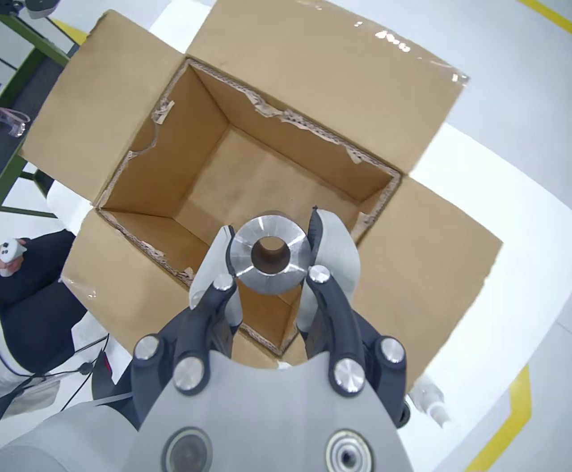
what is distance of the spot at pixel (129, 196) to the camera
roughly 30.5 centimetres

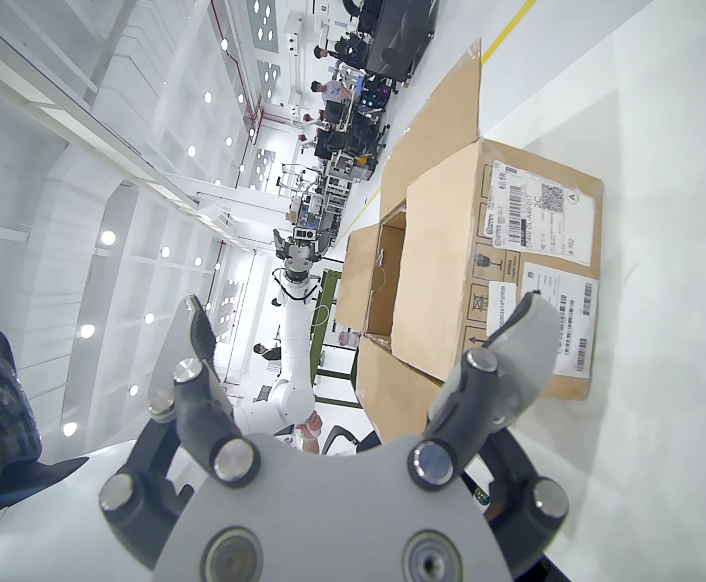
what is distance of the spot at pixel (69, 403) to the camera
roughly 411.2 centimetres

